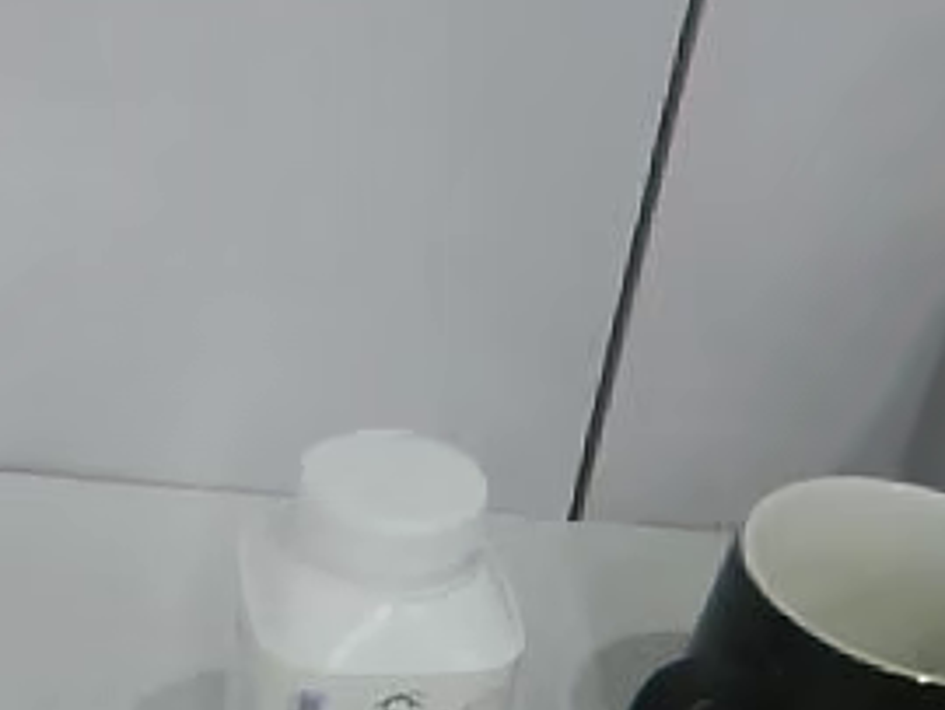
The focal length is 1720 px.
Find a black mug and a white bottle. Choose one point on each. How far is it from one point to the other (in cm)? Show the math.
Black mug: at (866, 701), depth: about 38.2 cm
White bottle: at (383, 641), depth: about 34.8 cm
Gap in the image plane: about 10.9 cm
Depth gap = 38.2 - 34.8 = 3.4 cm
Total distance = sqrt(gap in the image plane^2 + depth gap^2) = sqrt(10.9^2 + 3.4^2) = 11.4 cm
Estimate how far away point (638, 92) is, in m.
0.484
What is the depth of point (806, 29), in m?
0.474
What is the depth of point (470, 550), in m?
0.352
